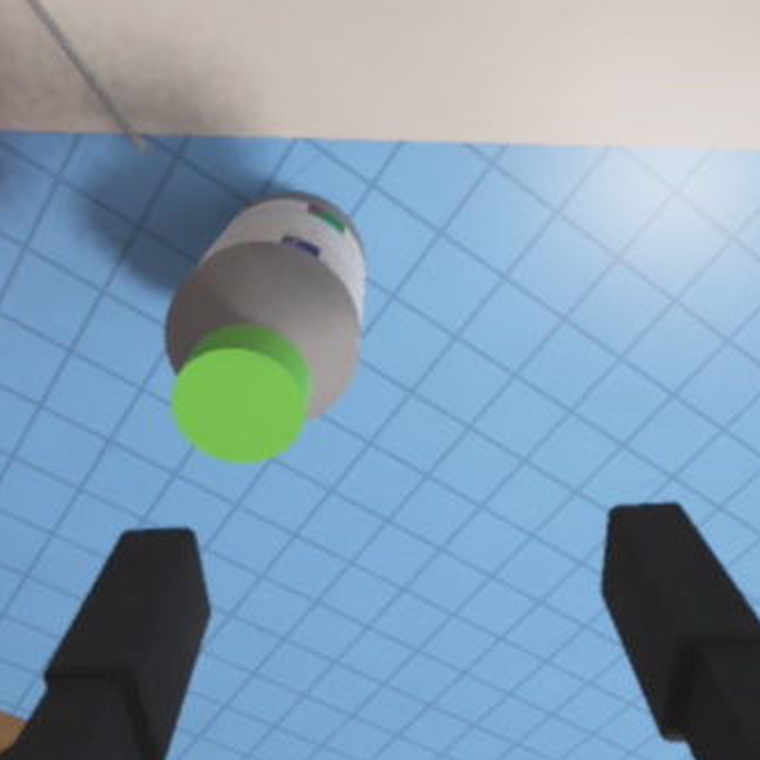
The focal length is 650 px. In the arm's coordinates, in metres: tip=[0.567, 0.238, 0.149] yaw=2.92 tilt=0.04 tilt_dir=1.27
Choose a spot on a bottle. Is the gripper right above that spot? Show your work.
Bottle: at (267, 327)
Going straight down, the gripper lands at: (390, 249)
Offset right in the image ≈ -0.030 m
Offset up in the image ≈ 0.011 m, ignoring height (the point only appears below the landing spot because of the viewpoint)
Image right, in the arm's axes = (cos(yaw), sin(yaw)) = (cos(2.92), sin(2.92)) = (-0.976, 0.220)
Image up, in the arm's axes = (-sin(yaw), cos(yaw)) = (-0.220, -0.976)
Move = offset right × image right + offset up × image up = -0.030 × (-0.976, 0.220) + 0.011 × (-0.220, -0.976) = (0.027, -0.017) m
Target = tip + move = (0.567, 0.238) + (0.027, -0.017) = (0.594, 0.221) m
Distance to move = √(0.027² + (-0.017)²) = 0.032 m
Lined up (within 0.02 m)? 0.032 ≥ 0.02, so no
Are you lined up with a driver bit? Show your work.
Driver bit: at (86, 72)
Going straight down, the gripper lands at: (390, 249)
Offset right in the image ≈ -0.096 m
Offset up in the image ≈ 0.065 m
Image right, in the arm's axes = (cos(yaw), sin(yaw)) = (cos(2.92), sin(2.92)) = (-0.976, 0.220)
Image up, in the arm's axes = (-sin(yaw), cos(yaw)) = (-0.220, -0.976)
Move = offset right × image right + offset up × image up = -0.096 × (-0.976, 0.220) + 0.065 × (-0.220, -0.976) = (0.079, -0.085) m
Target = tip + move = (0.567, 0.238) + (0.079, -0.085) = (0.646, 0.153) m
Distance to move = √(0.079² + (-0.085)²) = 0.116 m
Lined up (within 0.02 m)? 0.116 ≥ 0.02, so no
